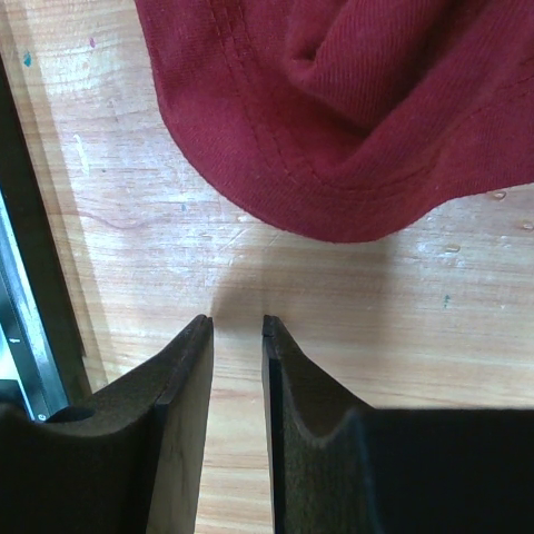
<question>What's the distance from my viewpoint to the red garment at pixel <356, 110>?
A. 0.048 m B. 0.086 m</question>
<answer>B</answer>
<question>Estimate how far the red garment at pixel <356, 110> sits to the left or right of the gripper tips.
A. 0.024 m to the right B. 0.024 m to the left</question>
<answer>A</answer>
